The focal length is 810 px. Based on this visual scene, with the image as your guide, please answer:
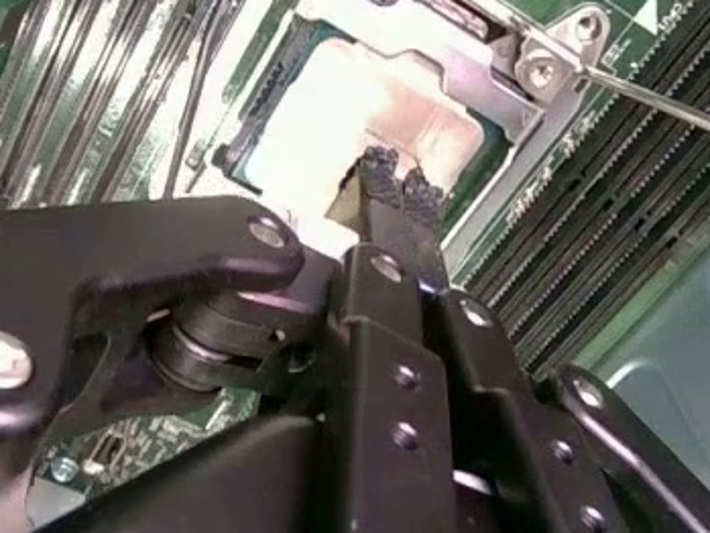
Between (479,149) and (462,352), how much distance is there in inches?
3.18

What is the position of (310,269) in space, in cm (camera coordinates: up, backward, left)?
(0.0, -12.1, 0.7)

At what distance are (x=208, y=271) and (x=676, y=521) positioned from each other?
66 mm

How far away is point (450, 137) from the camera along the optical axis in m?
0.180

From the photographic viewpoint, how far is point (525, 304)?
0.211 meters

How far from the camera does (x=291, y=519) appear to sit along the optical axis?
0.075 meters

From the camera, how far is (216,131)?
18.0 cm

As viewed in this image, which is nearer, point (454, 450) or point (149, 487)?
point (149, 487)

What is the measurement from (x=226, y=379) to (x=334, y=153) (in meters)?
0.083

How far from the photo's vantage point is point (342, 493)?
0.233 ft

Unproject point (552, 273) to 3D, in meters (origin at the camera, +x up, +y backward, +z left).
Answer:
(-0.002, -0.206, -0.050)

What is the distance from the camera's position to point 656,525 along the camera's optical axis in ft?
0.341

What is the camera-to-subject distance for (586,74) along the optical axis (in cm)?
17.6

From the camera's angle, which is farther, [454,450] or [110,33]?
[110,33]

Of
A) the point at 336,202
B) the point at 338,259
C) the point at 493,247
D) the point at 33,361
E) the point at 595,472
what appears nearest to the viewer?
the point at 33,361

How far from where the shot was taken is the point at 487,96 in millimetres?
175

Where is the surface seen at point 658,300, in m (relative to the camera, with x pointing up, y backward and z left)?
(-0.009, -0.212, -0.078)

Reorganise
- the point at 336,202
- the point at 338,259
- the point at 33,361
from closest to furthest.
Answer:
1. the point at 33,361
2. the point at 338,259
3. the point at 336,202

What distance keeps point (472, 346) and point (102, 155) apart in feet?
0.353

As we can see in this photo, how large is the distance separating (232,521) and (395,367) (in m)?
0.030

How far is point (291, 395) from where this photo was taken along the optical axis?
0.368 ft

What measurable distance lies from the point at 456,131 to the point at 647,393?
0.084 meters

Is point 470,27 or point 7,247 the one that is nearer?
point 7,247
